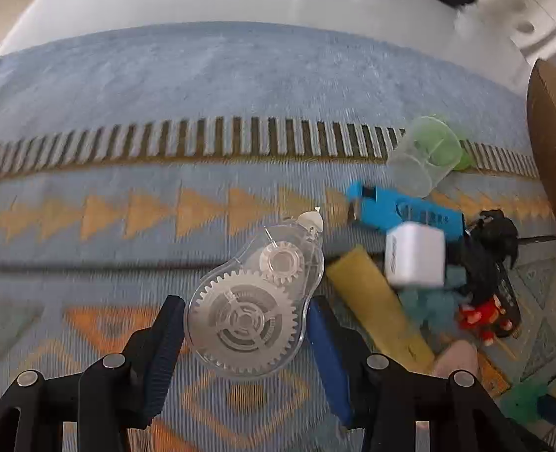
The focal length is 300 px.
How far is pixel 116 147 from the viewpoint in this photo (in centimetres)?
15.4

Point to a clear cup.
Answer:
[428,155]

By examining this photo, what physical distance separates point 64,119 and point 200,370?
173 mm

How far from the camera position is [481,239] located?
0.517 ft

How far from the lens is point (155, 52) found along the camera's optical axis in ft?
0.598

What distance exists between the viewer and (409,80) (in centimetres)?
22.3

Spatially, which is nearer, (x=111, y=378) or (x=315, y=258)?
(x=111, y=378)

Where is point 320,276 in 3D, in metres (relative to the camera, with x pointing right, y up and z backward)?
(0.019, -0.023, -0.136)

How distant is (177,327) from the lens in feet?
0.338

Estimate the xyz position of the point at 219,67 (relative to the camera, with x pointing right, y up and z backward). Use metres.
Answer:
(-0.038, 0.109, -0.186)

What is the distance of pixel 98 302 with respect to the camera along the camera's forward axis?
0.417 feet

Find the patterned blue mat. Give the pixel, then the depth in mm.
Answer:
[149, 93], 170 mm

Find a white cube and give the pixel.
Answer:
(415, 258)

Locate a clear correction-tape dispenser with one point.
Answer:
(247, 315)

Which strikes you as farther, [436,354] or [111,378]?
[436,354]

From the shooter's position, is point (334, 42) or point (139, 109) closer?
point (139, 109)

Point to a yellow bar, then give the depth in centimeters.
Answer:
(376, 305), 14.4 centimeters

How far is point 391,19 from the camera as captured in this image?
0.863 ft

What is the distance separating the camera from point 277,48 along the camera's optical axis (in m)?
0.203

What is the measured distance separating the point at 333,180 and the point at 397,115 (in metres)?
0.084

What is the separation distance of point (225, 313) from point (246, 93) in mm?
136

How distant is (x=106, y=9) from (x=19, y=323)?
0.272 m
